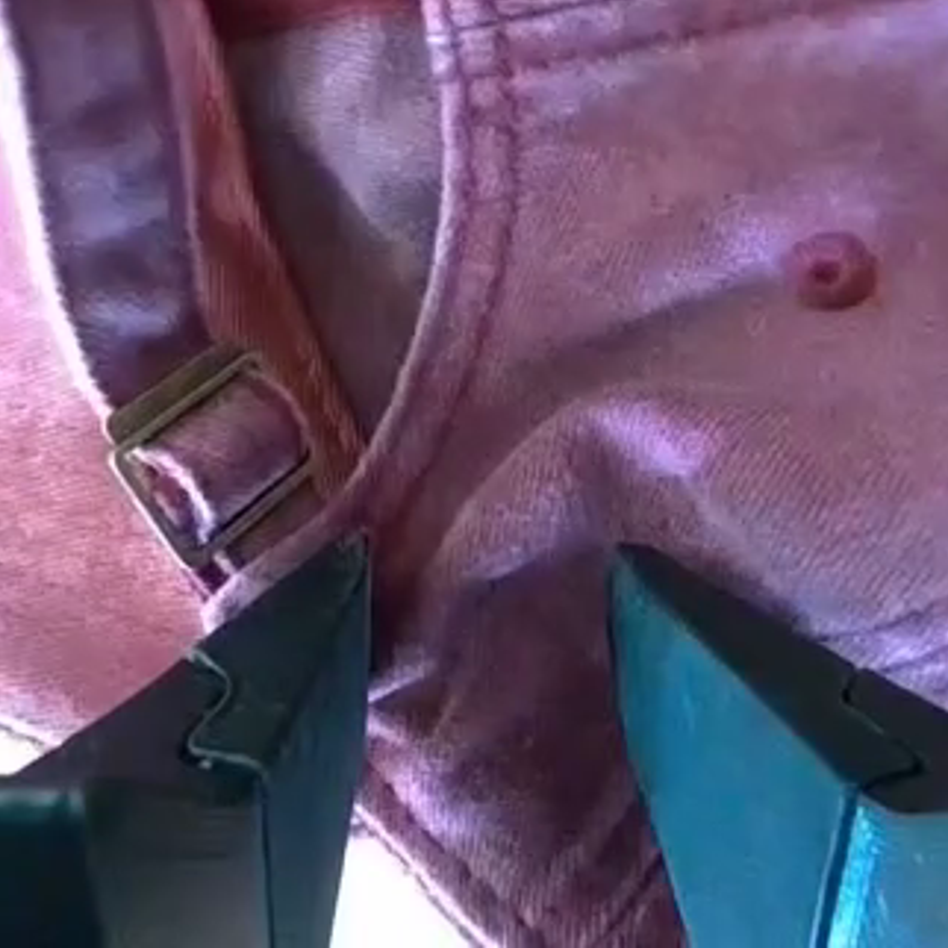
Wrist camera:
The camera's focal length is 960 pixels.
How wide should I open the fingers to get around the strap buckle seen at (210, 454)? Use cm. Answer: around 2.3 centimetres
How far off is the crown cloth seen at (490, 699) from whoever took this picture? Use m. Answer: around 0.119 metres
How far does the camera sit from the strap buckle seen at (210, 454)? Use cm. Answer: around 11.9 centimetres
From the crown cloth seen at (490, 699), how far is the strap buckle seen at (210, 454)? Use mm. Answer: around 46 millimetres
